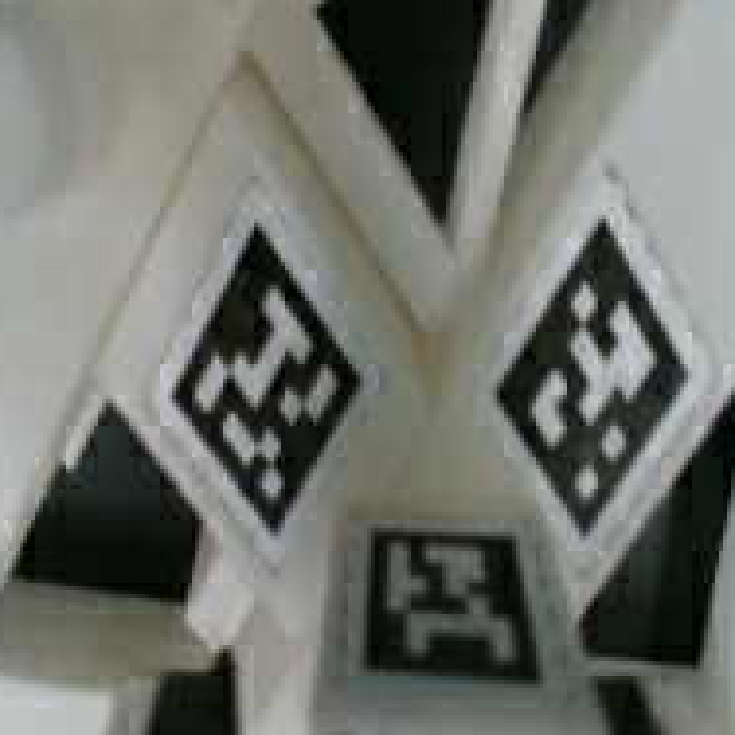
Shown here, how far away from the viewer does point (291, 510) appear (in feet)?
0.319

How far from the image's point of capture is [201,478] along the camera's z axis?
9.7 cm

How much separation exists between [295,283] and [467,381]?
0.088 feet

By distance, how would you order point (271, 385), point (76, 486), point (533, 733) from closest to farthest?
point (533, 733), point (271, 385), point (76, 486)

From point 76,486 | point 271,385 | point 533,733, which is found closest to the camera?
point 533,733

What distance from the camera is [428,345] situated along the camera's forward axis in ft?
0.324

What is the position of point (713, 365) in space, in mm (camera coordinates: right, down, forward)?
(50, 0, 90)

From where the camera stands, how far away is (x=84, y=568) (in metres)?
0.209

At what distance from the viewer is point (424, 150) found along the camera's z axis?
0.182m

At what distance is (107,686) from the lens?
18.9 centimetres

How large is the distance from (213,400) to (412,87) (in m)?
0.104

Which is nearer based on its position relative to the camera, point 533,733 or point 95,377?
point 533,733

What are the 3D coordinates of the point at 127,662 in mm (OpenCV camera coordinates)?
(-77, 53, 195)

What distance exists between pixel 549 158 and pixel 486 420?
0.024 m

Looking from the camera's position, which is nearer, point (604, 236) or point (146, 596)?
point (604, 236)

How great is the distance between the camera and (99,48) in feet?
0.279

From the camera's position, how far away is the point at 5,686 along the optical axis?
0.187 m

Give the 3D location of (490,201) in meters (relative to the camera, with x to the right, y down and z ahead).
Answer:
(0.019, -0.014, 0.095)

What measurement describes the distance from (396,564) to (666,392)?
4.4cm

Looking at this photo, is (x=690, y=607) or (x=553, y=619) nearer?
(x=553, y=619)

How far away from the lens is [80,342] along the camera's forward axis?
9.6cm

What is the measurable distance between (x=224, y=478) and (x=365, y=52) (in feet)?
0.337

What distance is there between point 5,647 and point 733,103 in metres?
0.208
